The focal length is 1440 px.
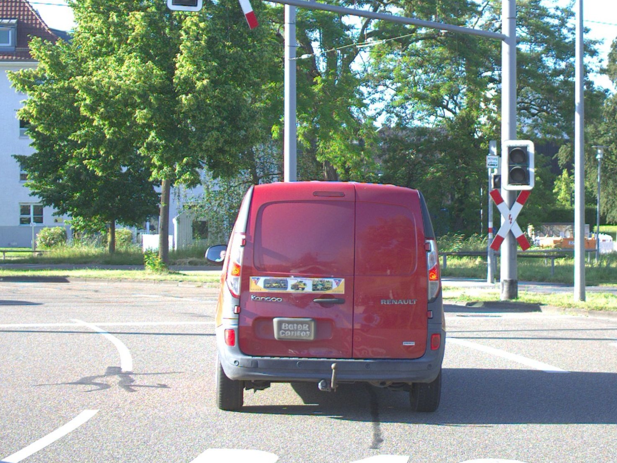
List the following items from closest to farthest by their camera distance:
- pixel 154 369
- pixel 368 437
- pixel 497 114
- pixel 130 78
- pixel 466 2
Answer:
1. pixel 368 437
2. pixel 154 369
3. pixel 130 78
4. pixel 466 2
5. pixel 497 114

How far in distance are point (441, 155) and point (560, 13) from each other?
8.31 m

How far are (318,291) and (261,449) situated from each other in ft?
4.54

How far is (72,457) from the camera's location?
9.03m

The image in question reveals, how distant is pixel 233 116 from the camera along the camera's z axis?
39576 millimetres

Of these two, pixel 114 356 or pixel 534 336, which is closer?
pixel 114 356

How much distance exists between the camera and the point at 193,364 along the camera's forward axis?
48.8 ft

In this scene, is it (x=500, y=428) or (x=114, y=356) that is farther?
(x=114, y=356)

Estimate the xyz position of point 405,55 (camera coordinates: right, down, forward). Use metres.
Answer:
(3.72, -6.71, 55.27)

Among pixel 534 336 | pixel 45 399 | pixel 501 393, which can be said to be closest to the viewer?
pixel 45 399

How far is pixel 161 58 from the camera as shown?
40699mm

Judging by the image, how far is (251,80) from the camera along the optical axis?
41.2m

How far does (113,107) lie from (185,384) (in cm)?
2707

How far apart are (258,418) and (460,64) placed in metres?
47.4

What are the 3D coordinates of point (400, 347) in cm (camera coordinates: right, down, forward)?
(66, 82, 1028)

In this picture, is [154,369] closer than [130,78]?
Yes

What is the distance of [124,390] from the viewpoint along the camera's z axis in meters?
12.5

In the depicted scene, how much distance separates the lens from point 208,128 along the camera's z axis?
146 ft

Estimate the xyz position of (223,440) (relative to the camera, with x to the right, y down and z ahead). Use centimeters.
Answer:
(-58, 142, 987)

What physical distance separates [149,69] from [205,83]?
1554mm

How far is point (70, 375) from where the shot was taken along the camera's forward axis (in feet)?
45.0

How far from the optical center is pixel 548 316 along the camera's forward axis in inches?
933

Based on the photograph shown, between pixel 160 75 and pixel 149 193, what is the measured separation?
55.7 feet
